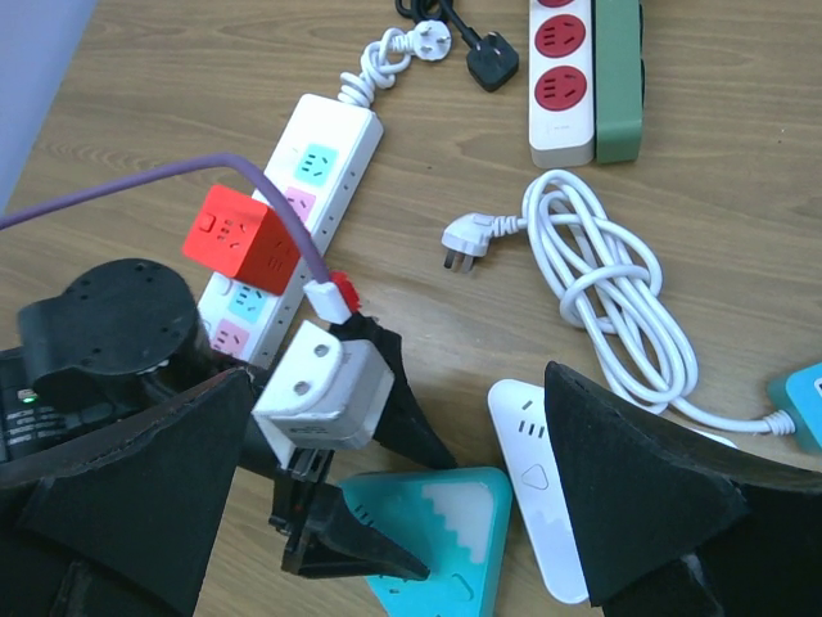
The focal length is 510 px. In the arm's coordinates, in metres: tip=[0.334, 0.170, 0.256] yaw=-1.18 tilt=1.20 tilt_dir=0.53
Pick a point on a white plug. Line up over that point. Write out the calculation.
White plug: at (465, 239)
Spot straight below the gripper: (512, 427)
Gap right in the image ≈ -0.025 m
Gap up in the image ≈ 0.135 m
Image right, in the arm's axes = (cos(yaw), sin(yaw)) = (cos(-1.18), sin(-1.18)) = (0.381, -0.925)
Image up, in the arm's axes = (-sin(yaw), cos(yaw)) = (0.925, 0.381)
Move = gap right × image right + gap up × image up = -0.025 × (0.381, -0.925) + 0.135 × (0.925, 0.381) = (0.115, 0.075) m
Goal = tip + move = (0.334, 0.170) + (0.115, 0.075) = (0.449, 0.245) m
Length of the move = √(0.115² + 0.075²) = 0.137 m
Lined up to begin with (within 0.02 m)? 0.137 ≥ 0.02, so no
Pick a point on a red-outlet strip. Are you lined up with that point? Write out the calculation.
Red-outlet strip: at (565, 72)
Spot straight below the gripper: (512, 427)
Gap right in the image ≈ 0.059 m
Gap up in the image ≈ 0.250 m
Image right, in the arm's axes = (cos(yaw), sin(yaw)) = (cos(-1.18), sin(-1.18)) = (0.381, -0.925)
Image up, in the arm's axes = (-sin(yaw), cos(yaw)) = (0.925, 0.381)
Move = gap right × image right + gap up × image up = 0.059 × (0.381, -0.925) + 0.250 × (0.925, 0.381) = (0.254, 0.041) m
Goal = tip + move = (0.334, 0.170) + (0.254, 0.041) = (0.588, 0.211) m
Length of the move = √(0.254² + 0.041²) = 0.257 m
Lined up (within 0.02 m)? 0.257 ≥ 0.02, so no
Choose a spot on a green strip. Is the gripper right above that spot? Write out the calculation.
Green strip: at (623, 53)
Spot straight below the gripper: (512, 427)
Gap right in the image ≈ 0.098 m
Gap up in the image ≈ 0.242 m
Image right, in the arm's axes = (cos(yaw), sin(yaw)) = (cos(-1.18), sin(-1.18)) = (0.381, -0.925)
Image up, in the arm's axes = (-sin(yaw), cos(yaw)) = (0.925, 0.381)
Move = gap right × image right + gap up × image up = 0.098 × (0.381, -0.925) + 0.242 × (0.925, 0.381) = (0.261, 0.002) m
Goal = tip + move = (0.334, 0.170) + (0.261, 0.002) = (0.595, 0.172) m
Length of the move = √(0.261² + 0.002²) = 0.261 m
Lined up (within 0.02 m)? 0.261 ≥ 0.02, so no
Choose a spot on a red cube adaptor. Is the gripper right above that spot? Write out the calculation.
Red cube adaptor: at (238, 237)
Spot straight below the gripper: (512, 427)
Gap right in the image ≈ -0.174 m
Gap up in the image ≈ 0.136 m
Image right, in the arm's axes = (cos(yaw), sin(yaw)) = (cos(-1.18), sin(-1.18)) = (0.381, -0.925)
Image up, in the arm's axes = (-sin(yaw), cos(yaw)) = (0.925, 0.381)
Move = gap right × image right + gap up × image up = -0.174 × (0.381, -0.925) + 0.136 × (0.925, 0.381) = (0.060, 0.213) m
Goal = tip + move = (0.334, 0.170) + (0.060, 0.213) = (0.394, 0.383) m
Length of the move = √(0.060² + 0.213²) = 0.221 m
Lined up (within 0.02 m)? 0.221 ≥ 0.02, so no
